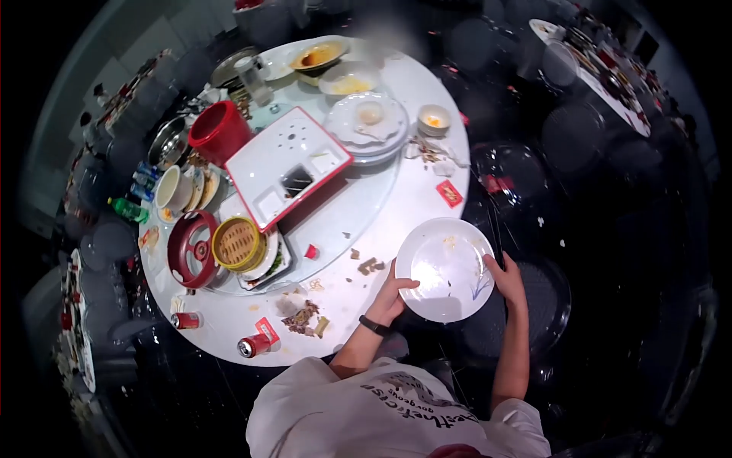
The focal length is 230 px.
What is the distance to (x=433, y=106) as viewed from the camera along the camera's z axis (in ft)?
2.446

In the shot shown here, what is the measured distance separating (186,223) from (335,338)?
2.451ft

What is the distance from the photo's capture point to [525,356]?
336mm

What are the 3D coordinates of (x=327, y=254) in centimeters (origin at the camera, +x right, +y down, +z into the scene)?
(-13.6, 5.9, 72.3)

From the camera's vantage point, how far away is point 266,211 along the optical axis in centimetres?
63.5

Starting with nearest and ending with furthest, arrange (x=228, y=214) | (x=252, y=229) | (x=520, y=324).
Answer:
(x=520, y=324) < (x=252, y=229) < (x=228, y=214)

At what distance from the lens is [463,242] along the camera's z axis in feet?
1.503

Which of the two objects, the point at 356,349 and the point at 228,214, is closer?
the point at 356,349

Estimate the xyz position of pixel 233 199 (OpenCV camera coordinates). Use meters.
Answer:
(-0.518, -0.134, 0.764)

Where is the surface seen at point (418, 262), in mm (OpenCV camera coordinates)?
(94, 55, 461)

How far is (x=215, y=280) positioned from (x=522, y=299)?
3.025 feet

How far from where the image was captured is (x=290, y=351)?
0.670m

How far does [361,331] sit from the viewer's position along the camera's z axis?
43.5cm

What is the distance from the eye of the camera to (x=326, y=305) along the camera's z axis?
2.264 feet

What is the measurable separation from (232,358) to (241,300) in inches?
9.62

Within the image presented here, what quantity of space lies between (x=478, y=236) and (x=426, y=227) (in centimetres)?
11.3

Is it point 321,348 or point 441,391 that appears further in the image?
point 321,348

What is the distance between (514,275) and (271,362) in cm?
76.4

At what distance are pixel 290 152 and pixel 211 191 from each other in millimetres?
393

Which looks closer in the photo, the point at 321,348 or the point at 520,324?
the point at 520,324

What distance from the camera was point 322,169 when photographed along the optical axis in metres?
0.660

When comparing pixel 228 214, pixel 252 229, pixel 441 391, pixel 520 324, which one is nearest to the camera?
pixel 520 324

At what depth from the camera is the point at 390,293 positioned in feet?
1.467
